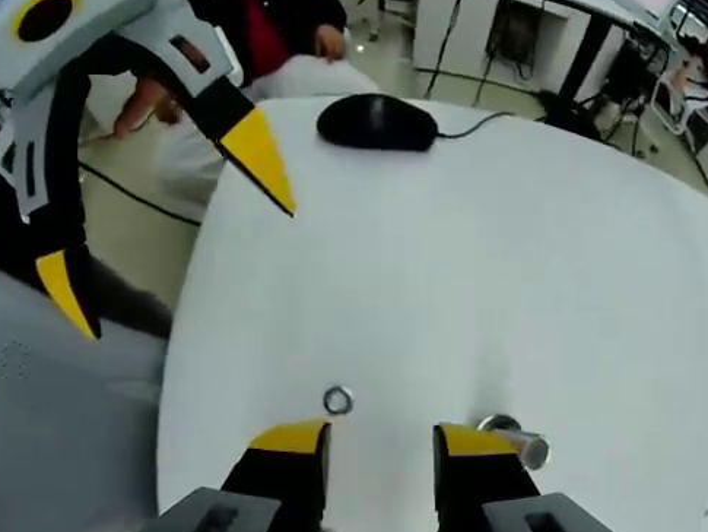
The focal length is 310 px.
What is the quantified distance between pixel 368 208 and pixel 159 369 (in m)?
0.212

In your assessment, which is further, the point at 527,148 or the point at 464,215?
the point at 527,148

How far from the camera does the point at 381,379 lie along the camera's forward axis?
0.616 feet

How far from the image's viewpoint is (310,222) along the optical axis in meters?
0.241

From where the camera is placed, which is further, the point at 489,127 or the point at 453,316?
the point at 489,127

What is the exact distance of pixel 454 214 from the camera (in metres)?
0.238

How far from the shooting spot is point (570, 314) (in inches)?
7.74

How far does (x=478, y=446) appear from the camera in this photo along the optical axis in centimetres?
7.8

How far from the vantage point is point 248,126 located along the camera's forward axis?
0.372 feet

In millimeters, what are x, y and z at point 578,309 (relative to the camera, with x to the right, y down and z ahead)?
(179, 31, 198)

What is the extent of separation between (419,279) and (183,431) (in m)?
0.207

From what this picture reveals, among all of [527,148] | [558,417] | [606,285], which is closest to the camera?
[558,417]

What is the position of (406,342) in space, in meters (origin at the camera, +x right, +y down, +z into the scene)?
(0.034, 0.050, 0.197)

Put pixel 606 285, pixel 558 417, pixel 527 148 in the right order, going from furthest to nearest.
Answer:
pixel 527 148 > pixel 606 285 > pixel 558 417

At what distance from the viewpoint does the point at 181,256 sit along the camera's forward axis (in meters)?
1.078

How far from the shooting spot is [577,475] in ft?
0.467

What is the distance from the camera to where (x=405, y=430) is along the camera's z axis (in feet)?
0.566

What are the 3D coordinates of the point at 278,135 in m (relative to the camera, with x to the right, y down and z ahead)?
(-0.078, -0.134, 0.290)

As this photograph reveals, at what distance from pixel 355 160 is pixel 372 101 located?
5.8 centimetres

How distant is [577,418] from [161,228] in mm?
1426

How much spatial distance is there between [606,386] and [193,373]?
0.318 m

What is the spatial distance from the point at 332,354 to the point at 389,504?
0.108m

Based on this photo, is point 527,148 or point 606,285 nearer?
point 606,285
